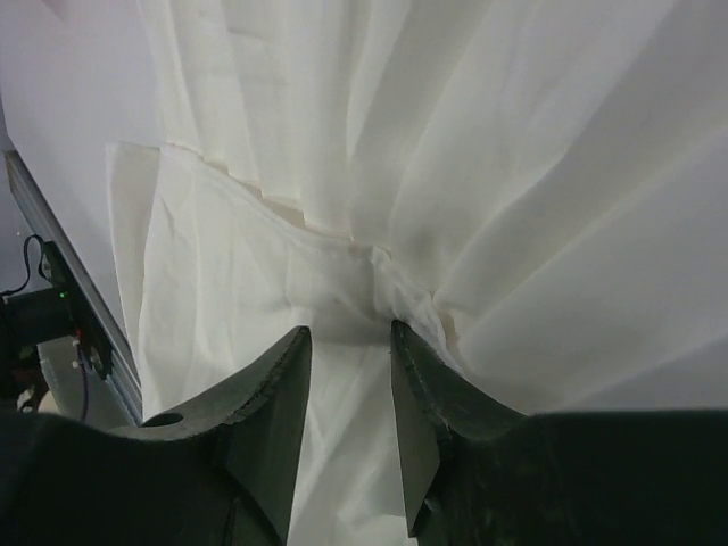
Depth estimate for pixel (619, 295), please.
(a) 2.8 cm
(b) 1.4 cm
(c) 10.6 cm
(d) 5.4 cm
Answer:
(c)
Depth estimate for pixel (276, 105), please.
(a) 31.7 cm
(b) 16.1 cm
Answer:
(b)
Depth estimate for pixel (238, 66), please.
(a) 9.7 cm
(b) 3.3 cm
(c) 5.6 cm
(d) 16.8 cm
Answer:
(d)
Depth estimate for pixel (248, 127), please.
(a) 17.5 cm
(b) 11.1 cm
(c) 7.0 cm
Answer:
(a)
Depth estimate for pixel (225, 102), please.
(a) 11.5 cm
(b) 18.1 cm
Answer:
(b)
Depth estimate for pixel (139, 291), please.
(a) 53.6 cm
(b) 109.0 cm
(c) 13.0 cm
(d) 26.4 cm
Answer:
(d)
